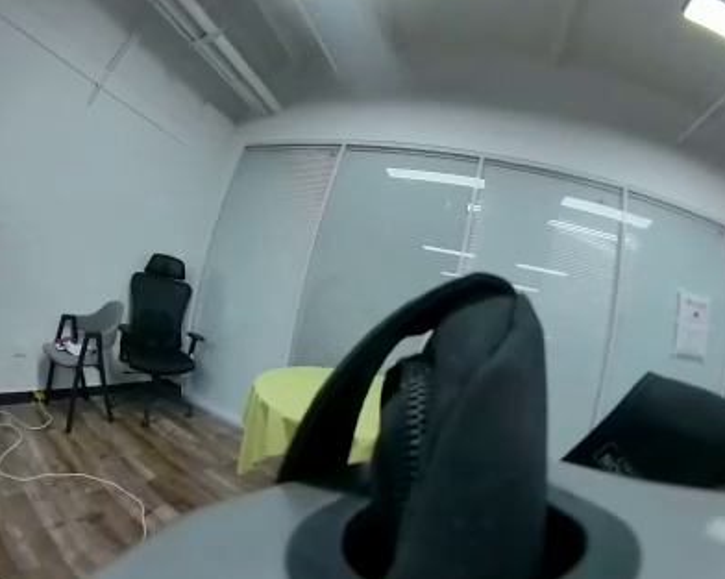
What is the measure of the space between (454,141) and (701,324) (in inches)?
98.45

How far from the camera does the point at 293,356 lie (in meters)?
2.119

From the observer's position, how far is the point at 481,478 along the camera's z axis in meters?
0.061

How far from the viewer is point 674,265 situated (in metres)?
1.266

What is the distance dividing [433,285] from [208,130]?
2606mm

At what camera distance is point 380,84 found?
2340 millimetres

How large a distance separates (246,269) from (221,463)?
148.5 cm

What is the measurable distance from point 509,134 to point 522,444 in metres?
2.473

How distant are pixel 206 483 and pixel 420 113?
3034 mm

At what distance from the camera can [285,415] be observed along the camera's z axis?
0.967 metres

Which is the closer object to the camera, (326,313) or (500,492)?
(500,492)

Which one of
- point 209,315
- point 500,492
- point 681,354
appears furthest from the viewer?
point 209,315

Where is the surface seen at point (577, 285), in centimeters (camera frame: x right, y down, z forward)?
(145.5, -4.6, 153.4)

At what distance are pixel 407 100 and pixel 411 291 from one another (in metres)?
1.704

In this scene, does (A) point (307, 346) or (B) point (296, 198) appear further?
(B) point (296, 198)

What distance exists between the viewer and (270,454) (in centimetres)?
95.5

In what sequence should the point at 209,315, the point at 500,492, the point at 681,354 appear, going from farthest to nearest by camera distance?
the point at 209,315 > the point at 681,354 > the point at 500,492

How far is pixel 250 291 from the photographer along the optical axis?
7.750 feet

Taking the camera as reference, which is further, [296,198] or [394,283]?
[296,198]

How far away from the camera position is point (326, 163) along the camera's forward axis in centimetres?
234.8

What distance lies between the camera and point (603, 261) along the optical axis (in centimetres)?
149.0

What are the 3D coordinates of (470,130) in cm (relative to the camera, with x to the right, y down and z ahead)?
(80.1, -131.0, 197.7)

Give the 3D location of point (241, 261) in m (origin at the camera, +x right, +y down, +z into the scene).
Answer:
(-1.047, -0.240, 2.450)
